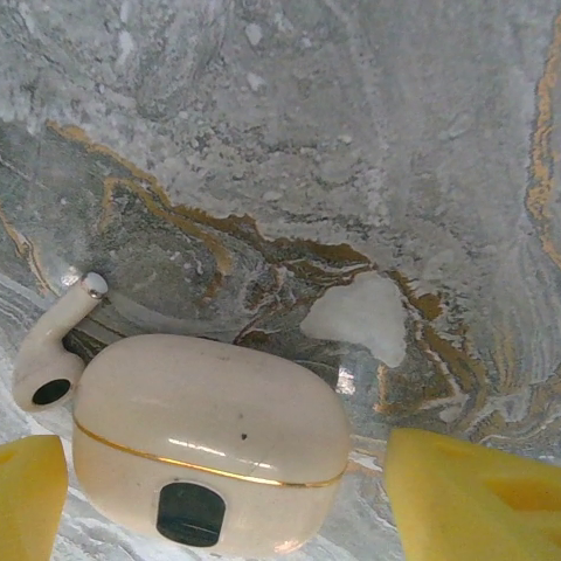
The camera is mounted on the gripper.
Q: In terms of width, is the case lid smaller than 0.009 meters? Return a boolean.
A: False
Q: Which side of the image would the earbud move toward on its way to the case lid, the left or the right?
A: Right
